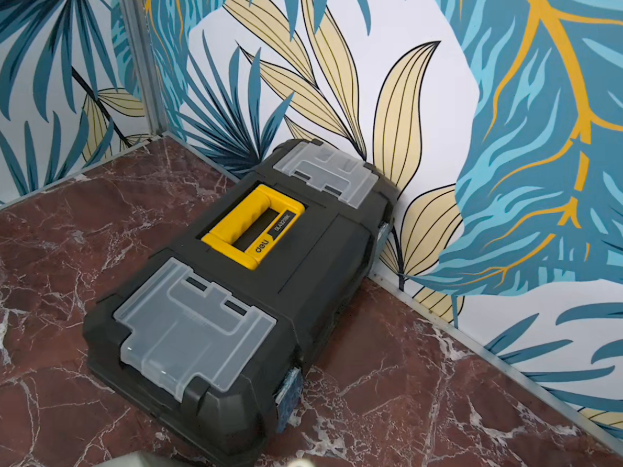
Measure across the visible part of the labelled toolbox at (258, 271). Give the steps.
Real span ≈ 40.0 cm
Edge pixels: (153, 414), (346, 153)
Span in the image = √((346 - 153)² + (414 - 153)²) = 325 px
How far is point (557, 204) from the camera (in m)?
0.426
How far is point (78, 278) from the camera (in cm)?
55.7
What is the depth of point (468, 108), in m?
0.430
